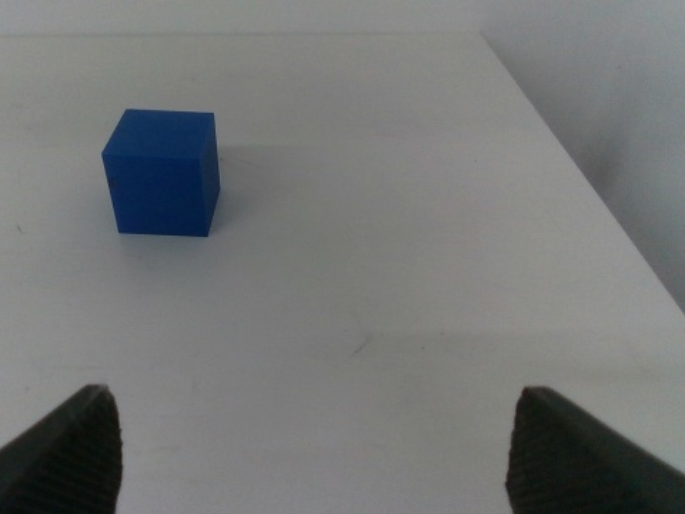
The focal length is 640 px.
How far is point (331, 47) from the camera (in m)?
0.584
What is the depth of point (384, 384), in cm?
28.4
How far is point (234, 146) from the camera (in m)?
0.448
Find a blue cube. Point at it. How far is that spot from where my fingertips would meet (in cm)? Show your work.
Where the fingertips would meet: pixel (314, 434), depth ≈ 11.9 cm
Blue cube: pixel (160, 170), depth ≈ 33.9 cm
Forward = object depth - fingertip depth = 33.9 - 11.9 = 22.0 cm
Right of the fingertips ≈ -6.7 cm
Down from the fingertips ≈ -7.9 cm
Distance = sqrt(forward^2 + right^2 + down^2) = sqrt(22.0^2 + (-6.7)^2 + (-7.9)^2) = 24.3 cm
